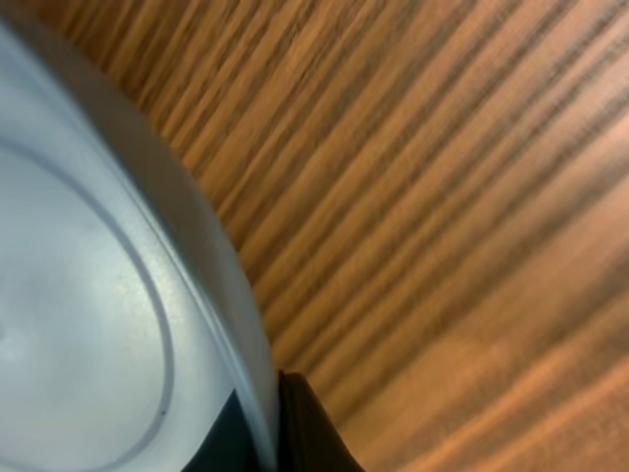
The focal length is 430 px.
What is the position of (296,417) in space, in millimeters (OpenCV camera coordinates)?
(-3, 30, 70)

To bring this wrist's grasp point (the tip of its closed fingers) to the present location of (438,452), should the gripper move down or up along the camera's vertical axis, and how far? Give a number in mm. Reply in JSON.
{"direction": "down", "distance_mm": 27}

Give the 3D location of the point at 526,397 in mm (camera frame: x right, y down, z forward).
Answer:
(55, 42, 114)

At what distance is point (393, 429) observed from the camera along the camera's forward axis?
0.121 m

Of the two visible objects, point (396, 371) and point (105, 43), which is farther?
point (396, 371)

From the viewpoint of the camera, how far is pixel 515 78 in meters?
0.091

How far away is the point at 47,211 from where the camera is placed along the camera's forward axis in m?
0.099

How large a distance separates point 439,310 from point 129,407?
0.088 meters

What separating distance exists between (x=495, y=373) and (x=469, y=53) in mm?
78

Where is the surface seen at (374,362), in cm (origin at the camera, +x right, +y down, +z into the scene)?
(1.6, 3.4, 11.5)

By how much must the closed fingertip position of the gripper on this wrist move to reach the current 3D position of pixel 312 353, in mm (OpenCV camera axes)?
(7, -3, 21)

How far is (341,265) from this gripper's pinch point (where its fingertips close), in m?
0.033

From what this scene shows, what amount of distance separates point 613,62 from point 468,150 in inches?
1.22

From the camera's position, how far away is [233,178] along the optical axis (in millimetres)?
103

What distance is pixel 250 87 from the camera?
0.314 ft

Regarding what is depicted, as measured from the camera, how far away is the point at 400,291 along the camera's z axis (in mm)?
108

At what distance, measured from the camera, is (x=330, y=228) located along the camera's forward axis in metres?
0.105

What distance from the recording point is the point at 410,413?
119 millimetres

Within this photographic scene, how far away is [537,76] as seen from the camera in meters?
0.091

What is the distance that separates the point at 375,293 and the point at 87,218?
0.073 metres

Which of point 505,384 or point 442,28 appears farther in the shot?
point 505,384

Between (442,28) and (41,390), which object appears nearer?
(442,28)

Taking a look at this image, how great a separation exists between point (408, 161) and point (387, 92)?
0.053 feet

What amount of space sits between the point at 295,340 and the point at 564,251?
6.8 centimetres

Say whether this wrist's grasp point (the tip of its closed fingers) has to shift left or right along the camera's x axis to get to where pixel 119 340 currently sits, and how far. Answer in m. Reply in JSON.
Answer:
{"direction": "left", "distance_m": 0.043}
